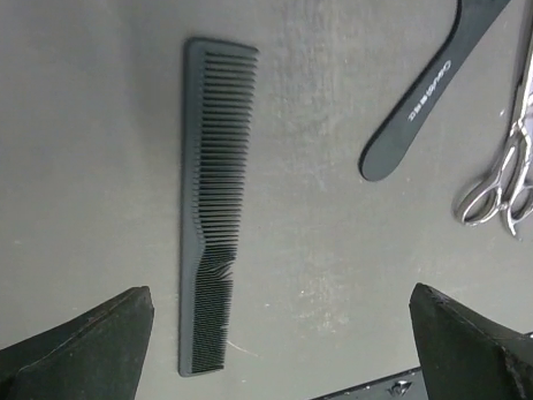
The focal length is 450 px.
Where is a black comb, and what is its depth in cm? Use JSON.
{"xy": [218, 66], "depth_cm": 17.7}
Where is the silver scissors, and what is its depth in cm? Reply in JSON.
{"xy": [509, 195], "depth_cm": 26.2}
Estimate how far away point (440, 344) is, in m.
0.12
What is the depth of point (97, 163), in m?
0.18
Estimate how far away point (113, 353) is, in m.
0.12
